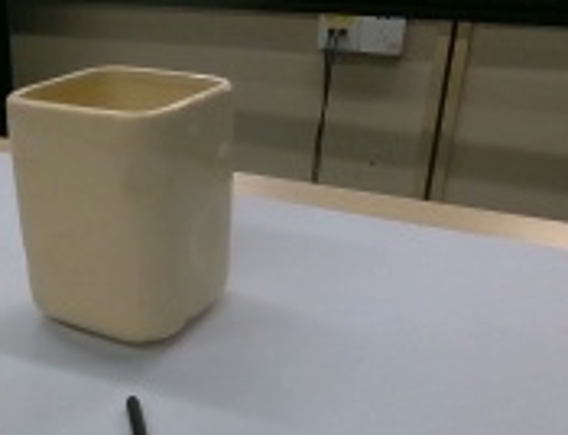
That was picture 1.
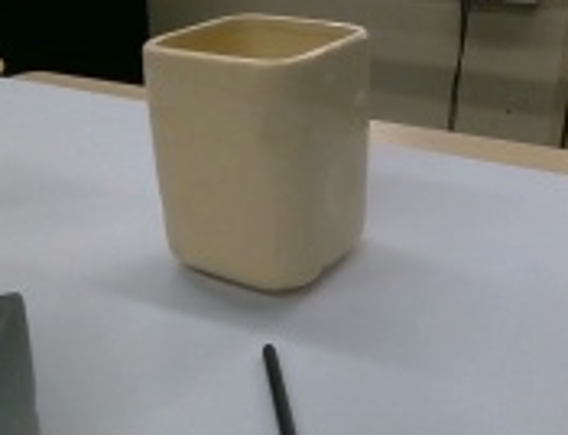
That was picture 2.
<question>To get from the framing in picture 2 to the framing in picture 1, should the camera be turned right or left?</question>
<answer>right</answer>
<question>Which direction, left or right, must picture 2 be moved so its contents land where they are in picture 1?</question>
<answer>left</answer>
